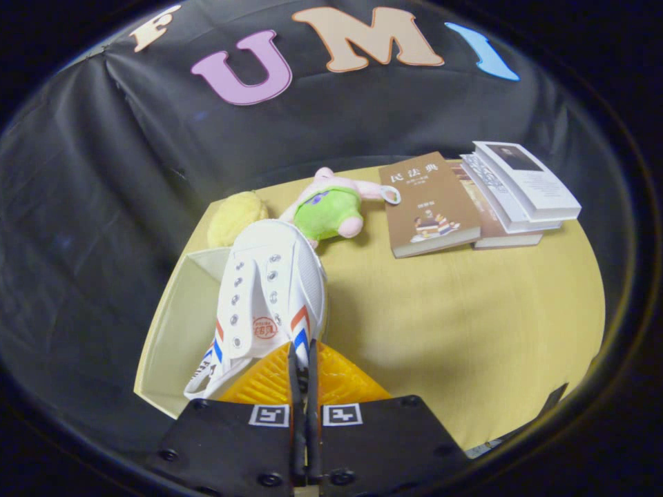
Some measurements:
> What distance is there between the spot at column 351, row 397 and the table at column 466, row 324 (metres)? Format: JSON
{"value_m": 0.309}
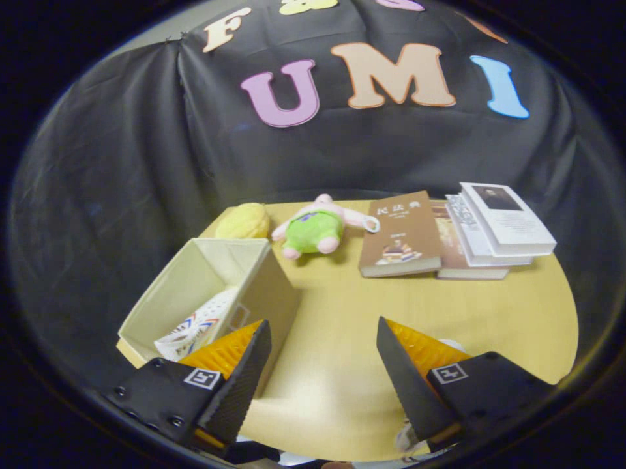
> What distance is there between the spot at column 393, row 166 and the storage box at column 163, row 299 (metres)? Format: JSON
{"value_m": 0.801}
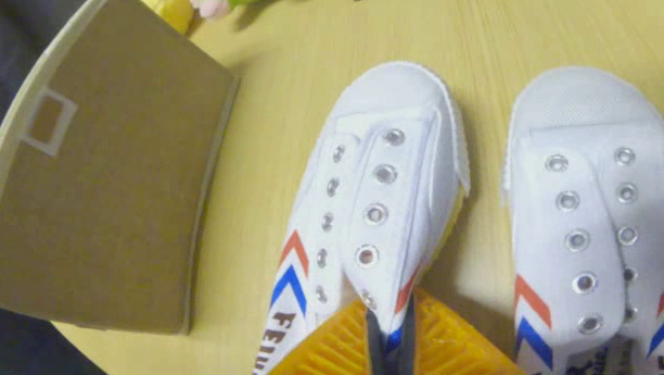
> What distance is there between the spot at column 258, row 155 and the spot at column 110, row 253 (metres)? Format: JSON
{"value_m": 0.146}
